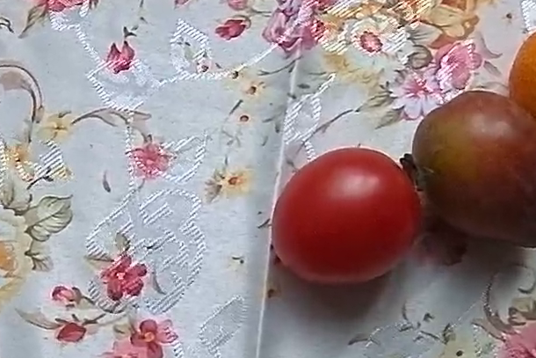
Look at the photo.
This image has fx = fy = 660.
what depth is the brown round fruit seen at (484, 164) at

~14.4 cm

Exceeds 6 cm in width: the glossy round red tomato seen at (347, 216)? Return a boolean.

False

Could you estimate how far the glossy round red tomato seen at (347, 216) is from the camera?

~14.4 cm

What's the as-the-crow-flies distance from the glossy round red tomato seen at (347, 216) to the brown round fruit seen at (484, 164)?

~3.5 cm

